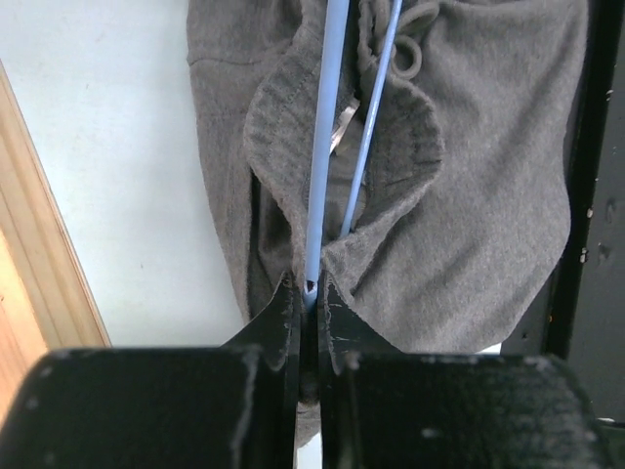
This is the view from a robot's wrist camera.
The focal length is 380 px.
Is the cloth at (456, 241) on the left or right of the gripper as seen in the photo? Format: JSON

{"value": "right"}

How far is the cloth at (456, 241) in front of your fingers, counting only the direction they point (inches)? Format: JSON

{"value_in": 1.8}

